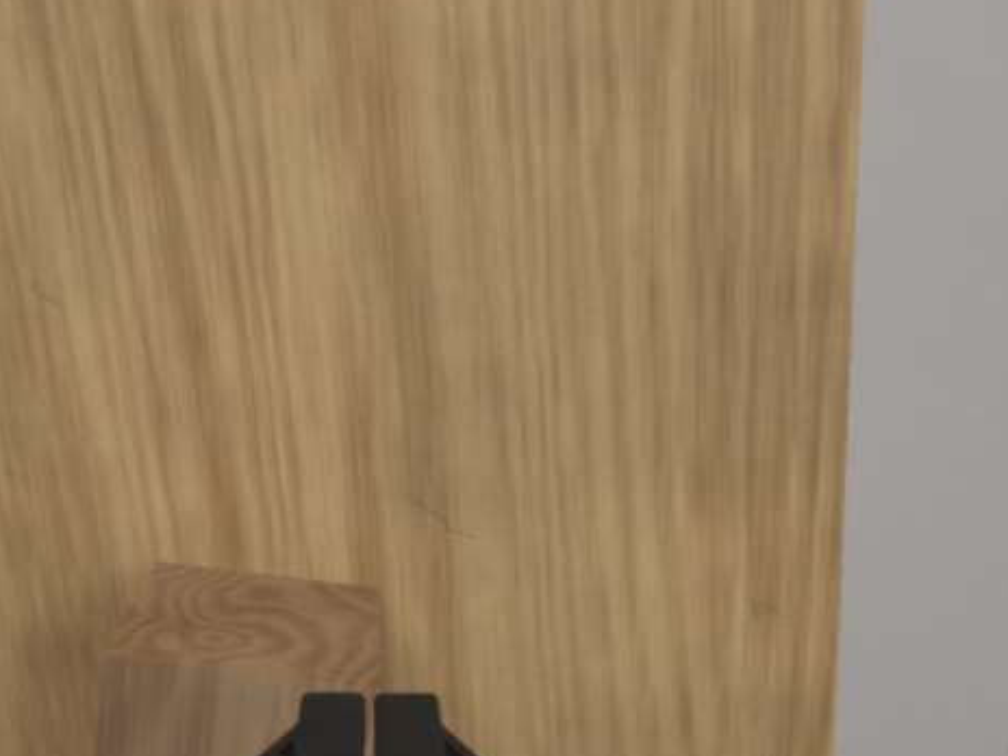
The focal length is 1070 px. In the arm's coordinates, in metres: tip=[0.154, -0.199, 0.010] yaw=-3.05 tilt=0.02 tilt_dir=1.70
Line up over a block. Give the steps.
Block: at (213, 691)
Spot straight below the gripper: (370, 539)
Offset right in the picture ≈ -0.025 m
Offset up in the picture ≈ -0.012 m
Picture right, in the arm's axes = (cos(yaw), sin(yaw)) = (cos(-3.05), sin(-3.05)) = (-0.996, -0.091)
Picture up, in the arm's axes = (-sin(yaw), cos(yaw)) = (0.091, -0.996)
Move = offset right × picture right + offset up × picture up = -0.025 × (-0.996, -0.091) + (-0.012) × (0.091, -0.996) = (0.024, 0.014) m
Target = tip + move = (0.154, -0.199) + (0.024, 0.014) = (0.178, -0.185) m
Length of the move = √(0.024² + 0.014²) = 0.028 m
Lined up before the move (within 0.02 m)? 0.028 ≥ 0.02, so no
